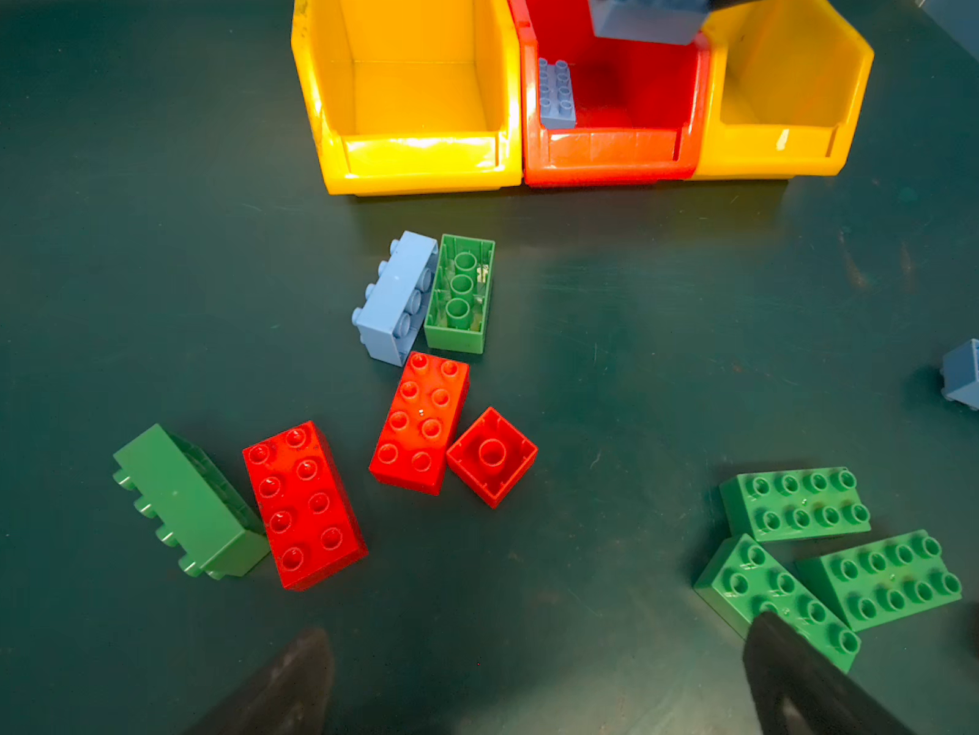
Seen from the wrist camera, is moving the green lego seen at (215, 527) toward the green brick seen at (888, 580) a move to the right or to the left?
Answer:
right
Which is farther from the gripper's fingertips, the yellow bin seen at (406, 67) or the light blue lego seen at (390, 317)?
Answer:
the yellow bin
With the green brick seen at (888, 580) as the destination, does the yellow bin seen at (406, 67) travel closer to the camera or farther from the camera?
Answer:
closer
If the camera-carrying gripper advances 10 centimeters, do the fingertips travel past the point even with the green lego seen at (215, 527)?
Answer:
yes
